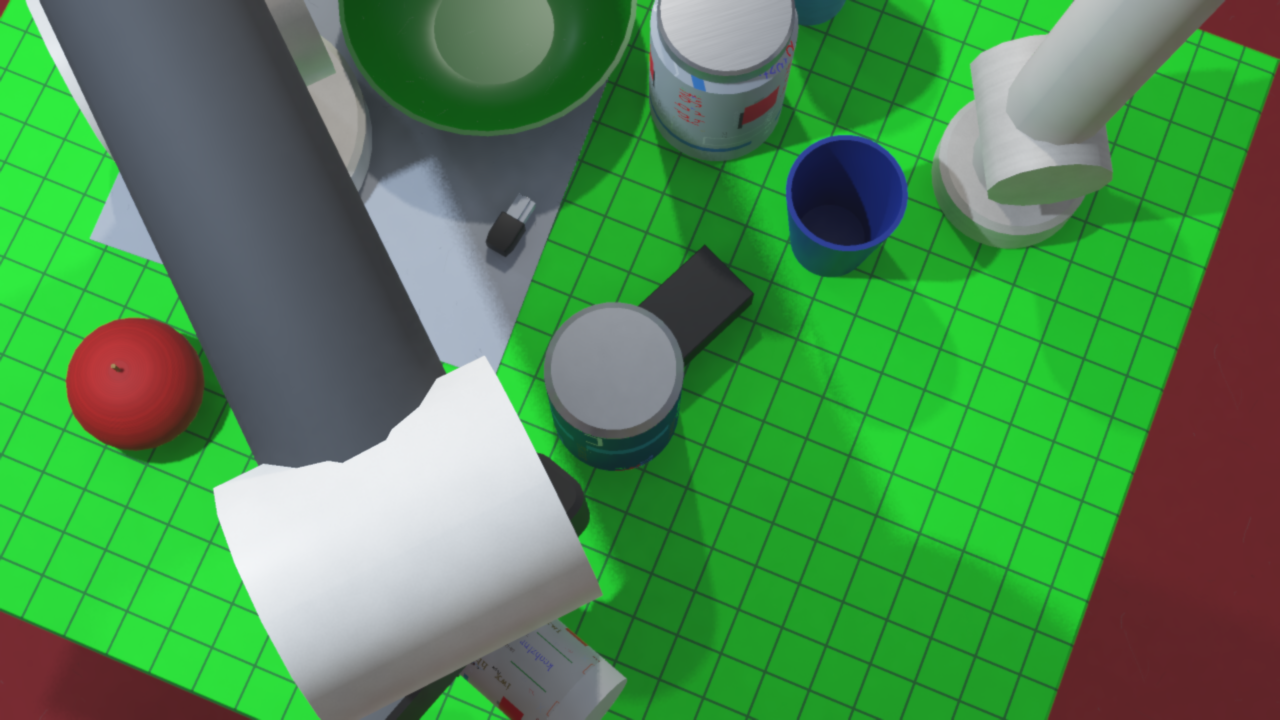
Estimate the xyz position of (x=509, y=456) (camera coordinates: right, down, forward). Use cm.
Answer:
(-4.9, 3.7, 66.8)

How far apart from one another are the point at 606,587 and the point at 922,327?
242 millimetres

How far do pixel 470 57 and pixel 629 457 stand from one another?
0.276 metres

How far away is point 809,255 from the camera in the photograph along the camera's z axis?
1011 mm

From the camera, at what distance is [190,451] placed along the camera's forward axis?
3.375ft

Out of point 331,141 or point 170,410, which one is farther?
point 170,410

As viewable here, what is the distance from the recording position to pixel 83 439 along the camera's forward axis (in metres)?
1.030

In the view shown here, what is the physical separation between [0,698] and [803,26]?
1.289m

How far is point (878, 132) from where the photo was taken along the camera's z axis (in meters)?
1.075

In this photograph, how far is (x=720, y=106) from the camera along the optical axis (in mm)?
977

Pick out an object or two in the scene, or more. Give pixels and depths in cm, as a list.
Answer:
- can [614,385]: 92.6 cm
- plug [510,226]: 104.5 cm

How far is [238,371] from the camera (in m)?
0.694

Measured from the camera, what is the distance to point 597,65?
105.2 cm

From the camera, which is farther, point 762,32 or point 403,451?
point 762,32

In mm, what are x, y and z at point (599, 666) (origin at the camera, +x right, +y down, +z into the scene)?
(-21, 156, 898)

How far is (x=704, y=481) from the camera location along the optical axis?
1026 millimetres

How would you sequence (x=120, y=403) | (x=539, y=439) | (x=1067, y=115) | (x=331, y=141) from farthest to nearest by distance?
(x=539, y=439) > (x=120, y=403) > (x=1067, y=115) > (x=331, y=141)
